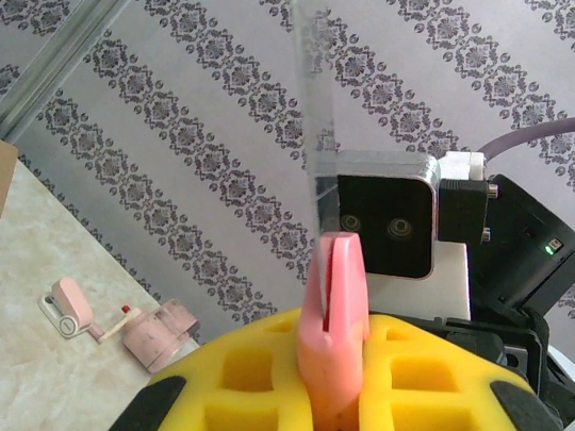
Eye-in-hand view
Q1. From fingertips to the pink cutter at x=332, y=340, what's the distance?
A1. The pink cutter at x=332, y=340 sits 3.5 cm from the gripper's fingertips.

